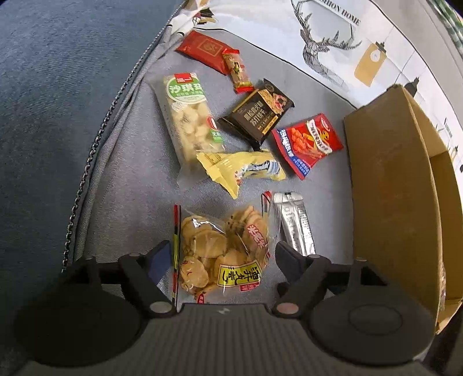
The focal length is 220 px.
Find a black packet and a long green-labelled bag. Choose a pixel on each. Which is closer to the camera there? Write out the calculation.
Black packet: pixel (257, 111), depth ≈ 23.0 cm
Long green-labelled bag: pixel (191, 121), depth ≈ 18.4 cm
Compare the depths: 18.4 < 23.0
Answer: long green-labelled bag
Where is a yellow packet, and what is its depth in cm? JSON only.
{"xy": [243, 169], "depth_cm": 16.4}
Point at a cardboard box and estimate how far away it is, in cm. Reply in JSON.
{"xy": [388, 179], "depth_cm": 22.2}
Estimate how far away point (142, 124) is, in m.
0.193
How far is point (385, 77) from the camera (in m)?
0.380
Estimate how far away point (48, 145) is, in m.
0.072
